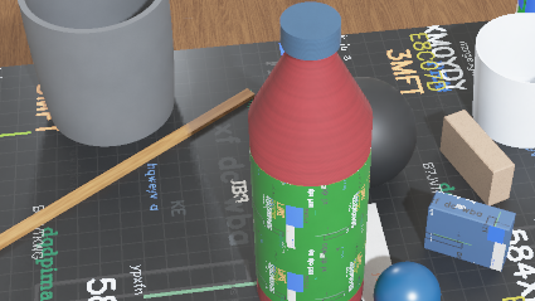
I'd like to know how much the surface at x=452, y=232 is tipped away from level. About 90°.
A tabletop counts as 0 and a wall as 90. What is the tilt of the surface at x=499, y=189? About 90°.
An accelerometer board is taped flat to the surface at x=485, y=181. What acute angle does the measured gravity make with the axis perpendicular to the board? About 89°.
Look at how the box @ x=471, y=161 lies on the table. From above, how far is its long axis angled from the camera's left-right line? About 65°.
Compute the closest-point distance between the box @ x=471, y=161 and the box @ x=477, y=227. About 3.5cm.
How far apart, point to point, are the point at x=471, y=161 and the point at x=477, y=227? About 7.1cm.
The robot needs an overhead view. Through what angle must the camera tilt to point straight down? About 46°.
